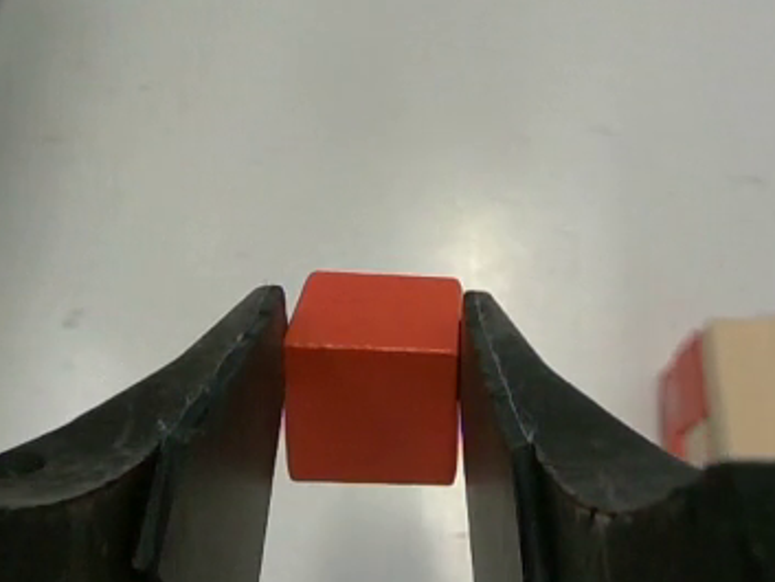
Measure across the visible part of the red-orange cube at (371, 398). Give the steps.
Real size ≈ 3.6 cm
Edge pixels: (369, 482), (375, 276)
Apparent size = √((375 - 369)² + (482 - 276)²) = 206 px
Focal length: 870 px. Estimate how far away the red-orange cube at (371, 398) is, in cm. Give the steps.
Depth = focal length × real size / apparent size = 870 × 3.6 / 206 = 15.2 cm
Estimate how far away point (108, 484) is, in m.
0.066
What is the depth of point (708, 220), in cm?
37.9
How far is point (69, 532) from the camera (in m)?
0.054
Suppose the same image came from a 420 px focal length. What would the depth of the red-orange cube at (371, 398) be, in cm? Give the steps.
Depth = focal length × real size / apparent size = 420 × 3.6 / 206 = 7.3 cm
